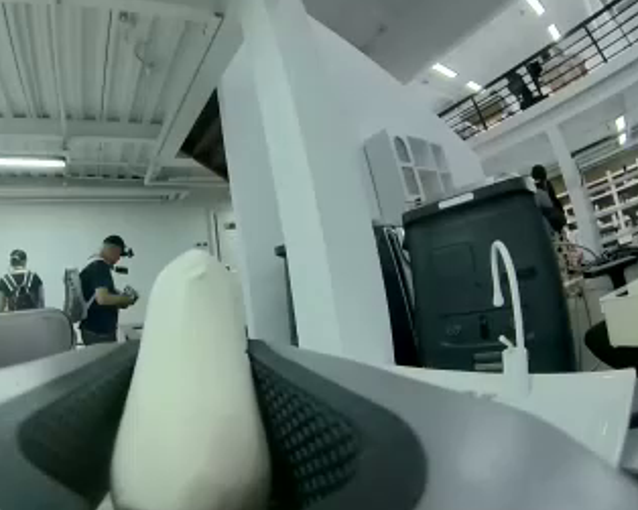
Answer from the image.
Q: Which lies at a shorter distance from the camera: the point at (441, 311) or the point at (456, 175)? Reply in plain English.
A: Going with the point at (441, 311).
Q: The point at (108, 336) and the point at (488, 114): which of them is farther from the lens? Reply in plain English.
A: The point at (488, 114) is further.
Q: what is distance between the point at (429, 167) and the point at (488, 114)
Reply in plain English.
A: The distance is about 4.0 m.
